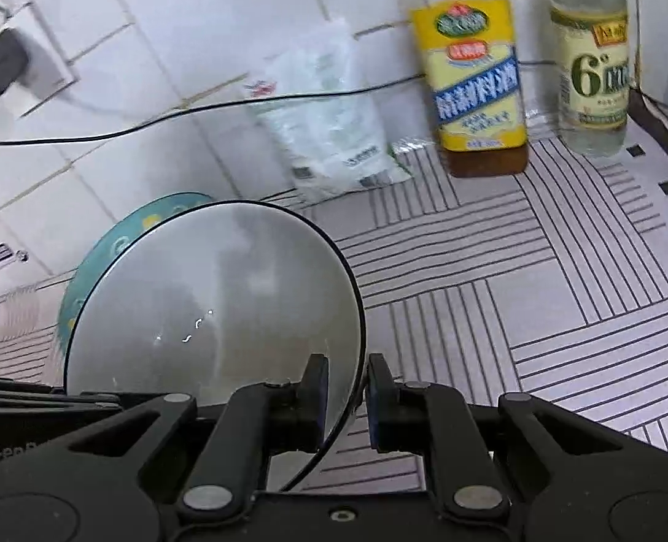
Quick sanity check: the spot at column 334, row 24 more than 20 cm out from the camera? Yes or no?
Yes
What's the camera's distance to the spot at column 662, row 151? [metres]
About 0.316 m from the camera.
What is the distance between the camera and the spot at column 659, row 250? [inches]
Around 10.4 in.
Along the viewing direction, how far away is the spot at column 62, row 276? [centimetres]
51.4 cm or so.
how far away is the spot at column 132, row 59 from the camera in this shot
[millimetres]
Roughly 344 mm.
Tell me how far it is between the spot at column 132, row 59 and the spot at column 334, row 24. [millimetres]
The distance is about 181 mm.
